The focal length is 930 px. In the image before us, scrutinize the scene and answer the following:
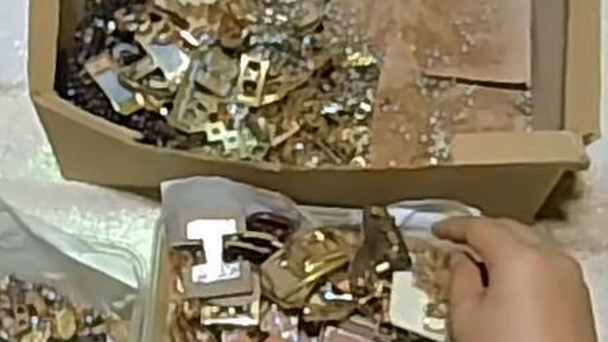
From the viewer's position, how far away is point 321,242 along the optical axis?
0.54m

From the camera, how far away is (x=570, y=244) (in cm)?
60.8

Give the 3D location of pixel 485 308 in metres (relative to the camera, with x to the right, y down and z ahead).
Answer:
(0.085, 0.065, 0.436)

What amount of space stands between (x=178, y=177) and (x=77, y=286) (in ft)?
0.33

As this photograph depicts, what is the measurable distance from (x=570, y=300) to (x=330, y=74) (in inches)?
10.10

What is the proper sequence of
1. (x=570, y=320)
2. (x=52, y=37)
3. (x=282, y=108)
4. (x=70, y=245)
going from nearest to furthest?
1. (x=570, y=320)
2. (x=70, y=245)
3. (x=52, y=37)
4. (x=282, y=108)

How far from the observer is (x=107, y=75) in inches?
22.63

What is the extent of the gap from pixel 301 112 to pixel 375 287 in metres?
0.13

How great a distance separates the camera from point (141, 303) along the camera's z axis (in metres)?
0.51

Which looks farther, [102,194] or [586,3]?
[102,194]

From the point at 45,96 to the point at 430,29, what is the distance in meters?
0.28

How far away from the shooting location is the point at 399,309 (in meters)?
0.53

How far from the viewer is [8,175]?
0.62m

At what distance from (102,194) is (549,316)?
1.061ft

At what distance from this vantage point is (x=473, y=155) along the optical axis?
511 millimetres

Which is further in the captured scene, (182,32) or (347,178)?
(182,32)

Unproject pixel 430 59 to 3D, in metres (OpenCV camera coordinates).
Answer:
(0.085, -0.075, 0.644)

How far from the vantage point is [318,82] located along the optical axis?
0.62 meters

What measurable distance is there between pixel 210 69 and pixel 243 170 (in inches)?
3.87

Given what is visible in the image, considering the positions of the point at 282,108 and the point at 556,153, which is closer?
the point at 556,153

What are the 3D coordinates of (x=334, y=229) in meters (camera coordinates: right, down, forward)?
(0.018, 0.034, 0.545)

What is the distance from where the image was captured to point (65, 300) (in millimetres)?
554

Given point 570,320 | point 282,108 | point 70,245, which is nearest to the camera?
point 570,320
